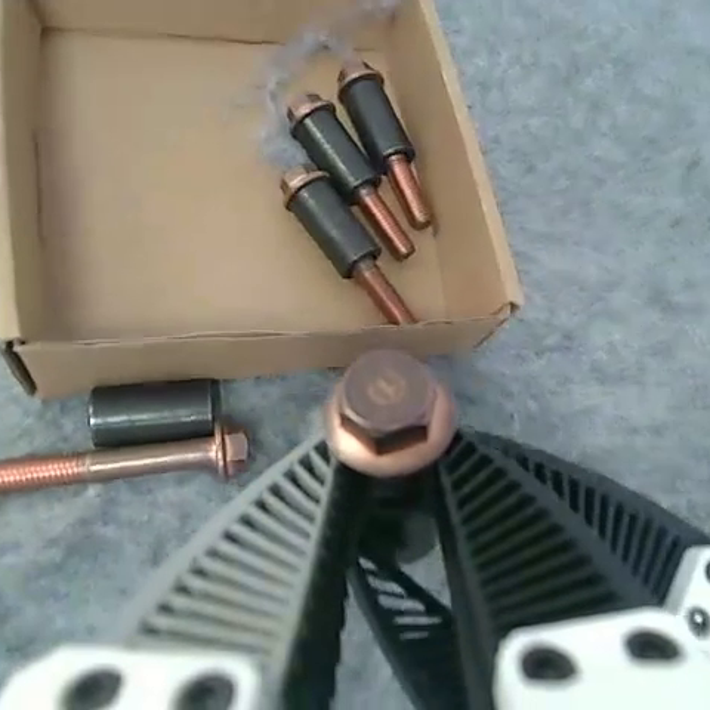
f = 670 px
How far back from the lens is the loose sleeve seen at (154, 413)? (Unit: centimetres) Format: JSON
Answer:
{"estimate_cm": 19.9}
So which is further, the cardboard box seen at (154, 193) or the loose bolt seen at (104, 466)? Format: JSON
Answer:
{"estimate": "cardboard box"}
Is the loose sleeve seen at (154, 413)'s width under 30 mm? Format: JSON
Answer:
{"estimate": true}
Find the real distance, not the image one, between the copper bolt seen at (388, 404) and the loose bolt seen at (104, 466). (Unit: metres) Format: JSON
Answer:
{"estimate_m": 0.132}
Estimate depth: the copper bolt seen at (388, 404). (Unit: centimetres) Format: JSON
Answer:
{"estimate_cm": 11.3}
